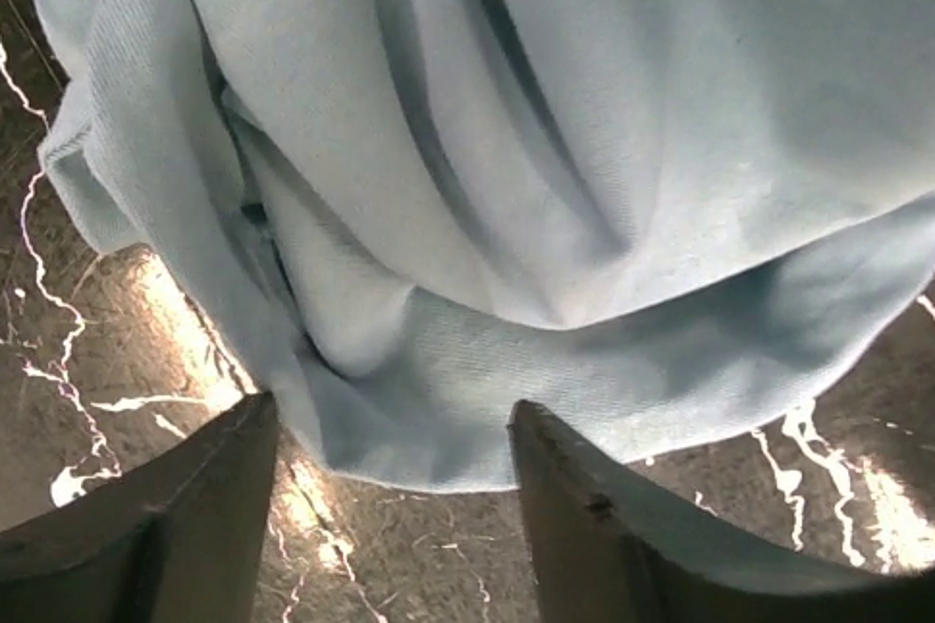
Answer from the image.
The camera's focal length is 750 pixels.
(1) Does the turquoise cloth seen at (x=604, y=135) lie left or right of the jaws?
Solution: right
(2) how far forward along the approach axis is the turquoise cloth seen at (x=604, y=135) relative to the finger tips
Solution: 0.8 inches
